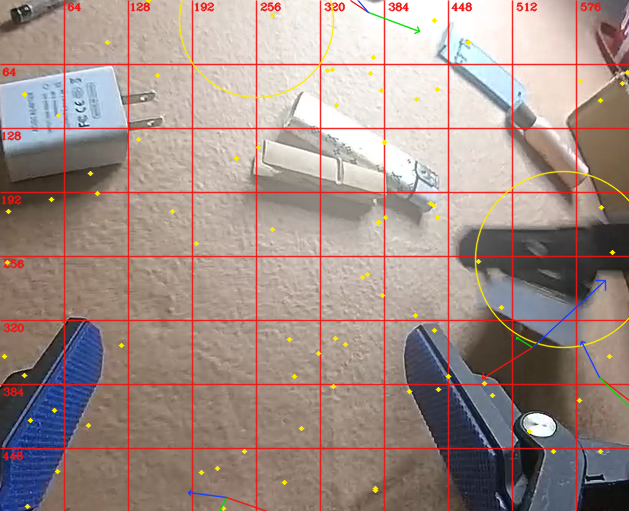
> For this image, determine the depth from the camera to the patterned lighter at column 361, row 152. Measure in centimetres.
21.2 cm.
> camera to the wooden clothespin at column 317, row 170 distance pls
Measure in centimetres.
19.7 cm.
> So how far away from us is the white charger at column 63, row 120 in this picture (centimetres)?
14.3 cm.
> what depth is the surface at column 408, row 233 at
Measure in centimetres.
22.2 cm.
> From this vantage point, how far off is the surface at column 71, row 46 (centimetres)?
17.6 cm.
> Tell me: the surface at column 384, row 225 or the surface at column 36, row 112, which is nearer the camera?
The surface at column 36, row 112.
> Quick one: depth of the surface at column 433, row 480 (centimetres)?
18.6 cm.
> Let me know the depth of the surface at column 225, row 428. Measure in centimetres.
15.8 cm.
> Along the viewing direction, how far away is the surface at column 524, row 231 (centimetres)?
17.9 cm.
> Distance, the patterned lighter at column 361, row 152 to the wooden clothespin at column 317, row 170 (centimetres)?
2.8 cm.
